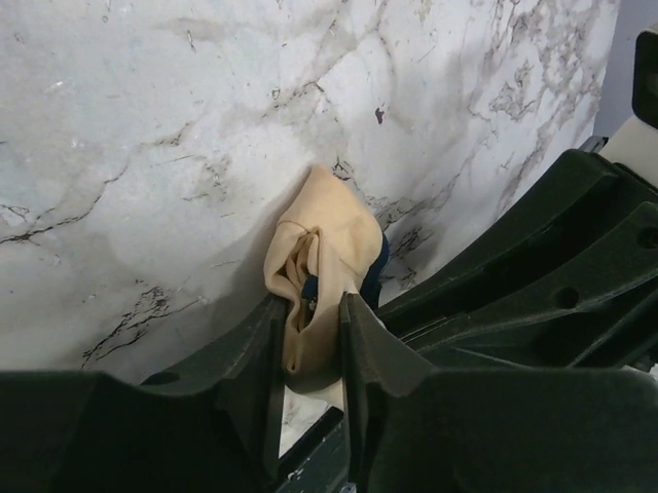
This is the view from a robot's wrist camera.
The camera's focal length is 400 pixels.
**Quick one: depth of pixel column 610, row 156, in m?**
0.170 m

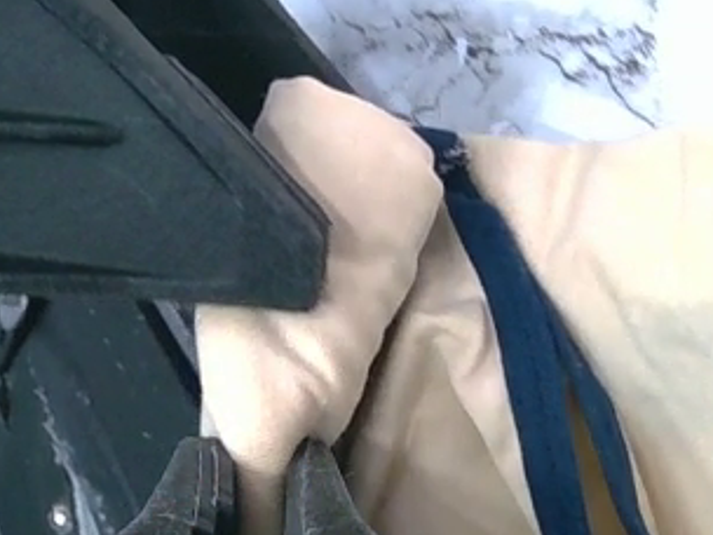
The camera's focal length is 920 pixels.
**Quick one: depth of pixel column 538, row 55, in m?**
0.183 m

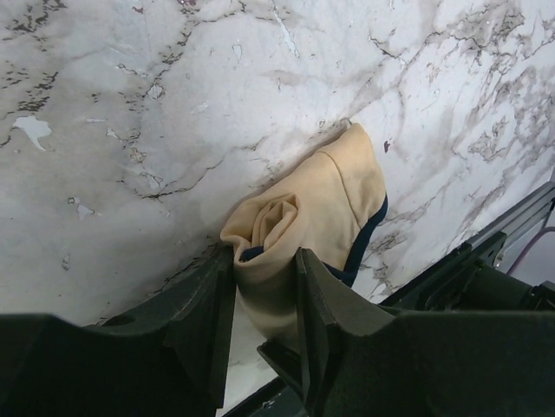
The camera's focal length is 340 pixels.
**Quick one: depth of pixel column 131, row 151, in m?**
0.110 m

